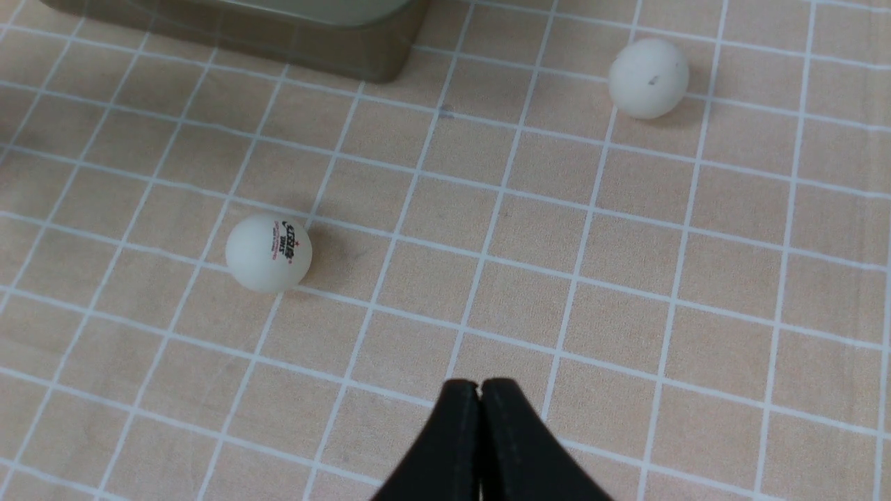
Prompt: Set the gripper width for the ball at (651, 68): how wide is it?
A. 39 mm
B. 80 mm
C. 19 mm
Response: A.

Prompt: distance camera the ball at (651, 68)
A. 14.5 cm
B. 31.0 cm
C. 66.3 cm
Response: B.

